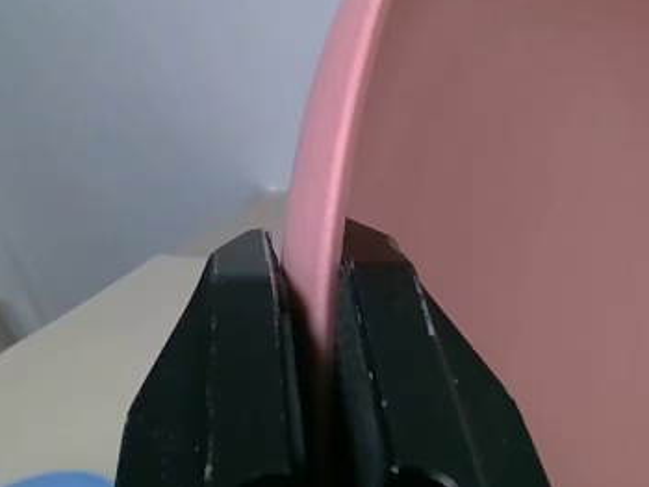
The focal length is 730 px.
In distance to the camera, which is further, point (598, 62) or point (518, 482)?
point (598, 62)

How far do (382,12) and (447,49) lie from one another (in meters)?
0.050

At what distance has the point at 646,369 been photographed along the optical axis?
18.2 centimetres

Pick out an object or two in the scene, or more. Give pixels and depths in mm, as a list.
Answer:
- pink plate [570,204]: 164 mm

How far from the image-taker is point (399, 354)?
69 mm

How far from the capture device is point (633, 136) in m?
0.178

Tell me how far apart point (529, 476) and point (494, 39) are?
0.306ft

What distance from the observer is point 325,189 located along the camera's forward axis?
0.254 feet

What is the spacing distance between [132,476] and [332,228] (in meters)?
0.032

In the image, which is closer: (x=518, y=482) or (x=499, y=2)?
(x=518, y=482)

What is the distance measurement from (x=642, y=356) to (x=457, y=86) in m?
0.089

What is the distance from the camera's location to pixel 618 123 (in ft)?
0.572

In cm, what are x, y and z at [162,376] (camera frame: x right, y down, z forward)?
(-1.5, 1.2, 6.7)

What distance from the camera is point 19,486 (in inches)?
19.80

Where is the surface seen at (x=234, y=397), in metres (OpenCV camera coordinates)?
(-0.008, 0.013, 0.064)

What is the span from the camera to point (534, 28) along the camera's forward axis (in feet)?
0.485

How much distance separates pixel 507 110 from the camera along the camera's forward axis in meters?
0.145
